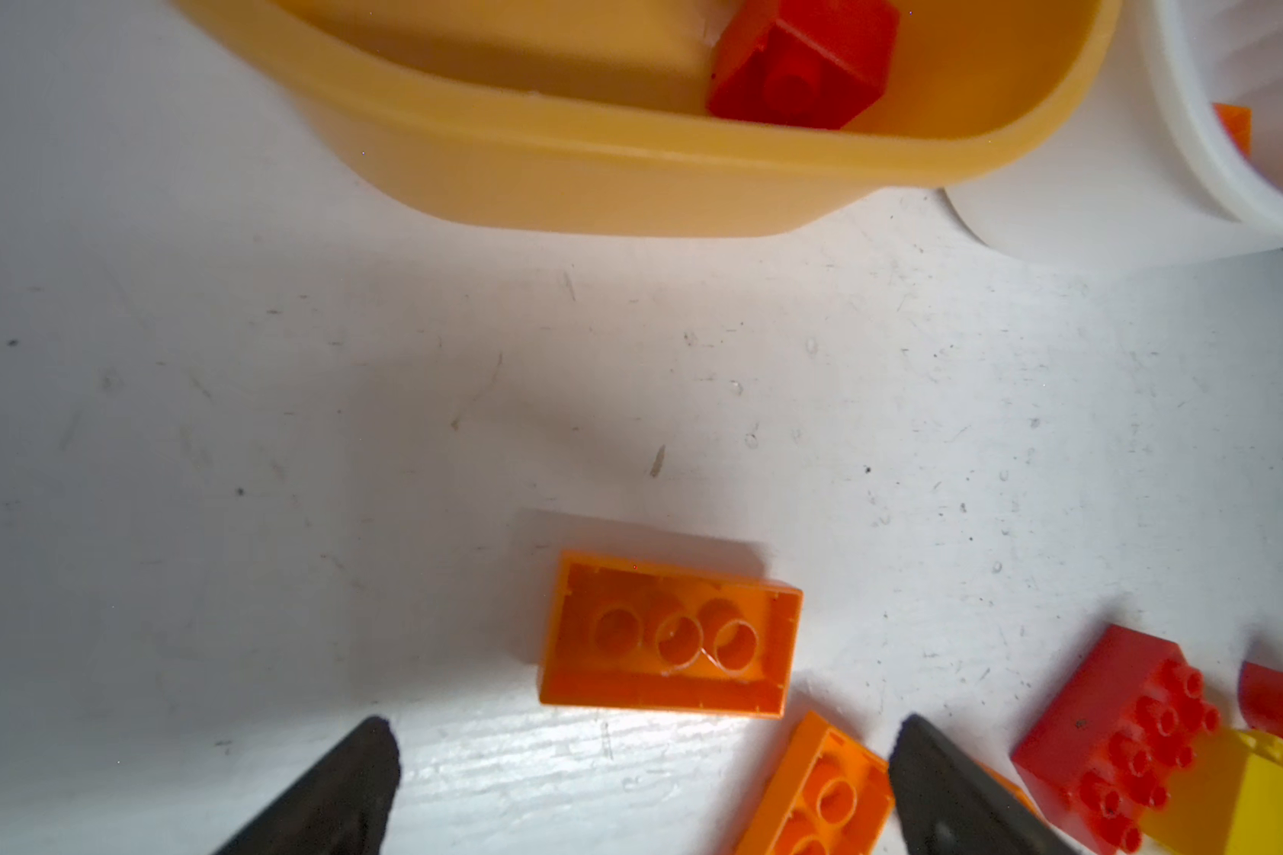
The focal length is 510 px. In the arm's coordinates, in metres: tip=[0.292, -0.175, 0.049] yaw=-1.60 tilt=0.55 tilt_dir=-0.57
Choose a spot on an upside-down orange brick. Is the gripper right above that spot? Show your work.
Upside-down orange brick: pixel (668, 637)
Spot straight below the gripper: (598, 675)
Gap right in the image ≈ 0.019 m
Gap up in the image ≈ 0.006 m
Image right, in the arm's axes = (cos(yaw), sin(yaw)) = (cos(-1.60), sin(-1.60)) = (-0.029, -1.000)
Image up, in the arm's axes = (-sin(yaw), cos(yaw)) = (1.000, -0.029)
Move = gap right * image right + gap up * image up = 0.019 * (-0.029, -1.000) + 0.006 * (1.000, -0.029) = (0.005, -0.019) m
New position = tip + move = (0.292, -0.175) + (0.005, -0.019) = (0.297, -0.194) m
Distance to move = sqrt(0.005^2 + (-0.019)^2) = 0.01965 m
Lined up (within 0.02 m)? 0.01965 < 0.02, so yes
